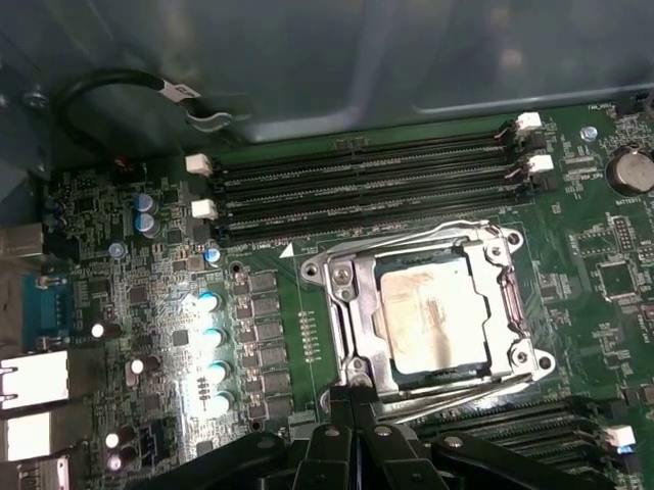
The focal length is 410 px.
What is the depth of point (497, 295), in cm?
17.5
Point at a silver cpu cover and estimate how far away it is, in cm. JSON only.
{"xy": [425, 303], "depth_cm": 17.1}
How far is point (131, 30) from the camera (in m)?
0.12
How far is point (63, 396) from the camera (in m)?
0.14
